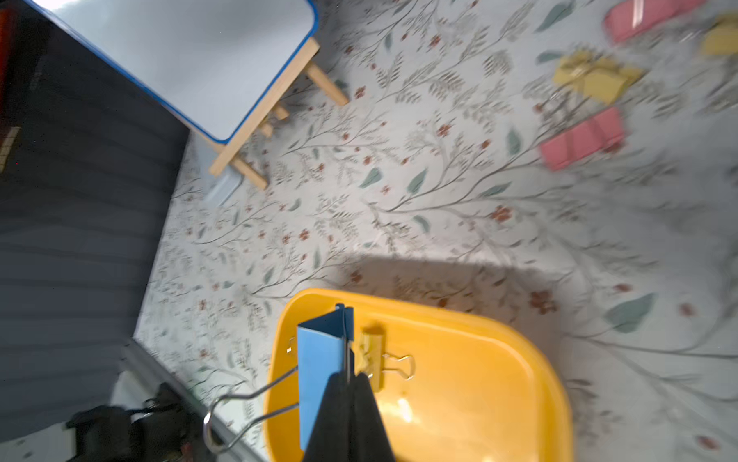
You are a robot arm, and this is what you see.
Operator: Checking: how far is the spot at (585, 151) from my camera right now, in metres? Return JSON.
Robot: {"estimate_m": 0.232}
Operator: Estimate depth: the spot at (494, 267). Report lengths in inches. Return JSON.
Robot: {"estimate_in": 10.0}
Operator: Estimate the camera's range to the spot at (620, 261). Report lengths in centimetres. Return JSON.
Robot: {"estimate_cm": 21.3}
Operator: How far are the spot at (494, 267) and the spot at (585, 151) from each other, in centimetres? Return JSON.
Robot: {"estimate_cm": 11.0}
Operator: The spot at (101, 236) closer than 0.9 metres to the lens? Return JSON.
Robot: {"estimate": true}
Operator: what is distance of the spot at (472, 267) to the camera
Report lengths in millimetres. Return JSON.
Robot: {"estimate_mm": 264}
